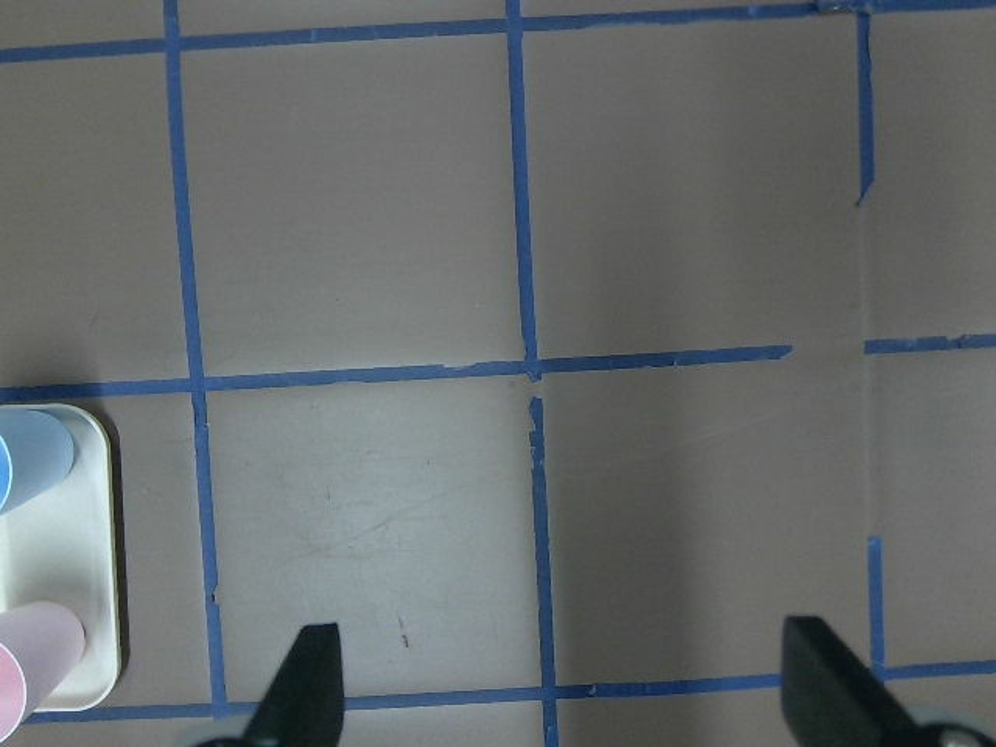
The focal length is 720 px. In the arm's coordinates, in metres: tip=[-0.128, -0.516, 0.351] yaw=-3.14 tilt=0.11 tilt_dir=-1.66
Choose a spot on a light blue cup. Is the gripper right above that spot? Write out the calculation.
Light blue cup: at (36, 442)
Spot straight below the gripper: (519, 453)
Gap right in the picture ≈ -0.315 m
Gap up in the picture ≈ 0.019 m
Picture right, in the arm's axes = (cos(yaw), sin(yaw)) = (cos(-3.14), sin(-3.14)) = (-1.000, -0.002)
Picture up, in the arm's axes = (-sin(yaw), cos(yaw)) = (0.002, -1.000)
Move = gap right * picture right + gap up * picture up = -0.315 * (-1.000, -0.002) + 0.019 * (0.002, -1.000) = (0.315, -0.018) m
New position = tip + move = (-0.128, -0.516) + (0.315, -0.018) = (0.187, -0.534) m
Distance to move = sqrt(0.315^2 + (-0.018)^2) = 0.316 m
Lined up (within 0.02 m)? 0.316 >= 0.02, so no
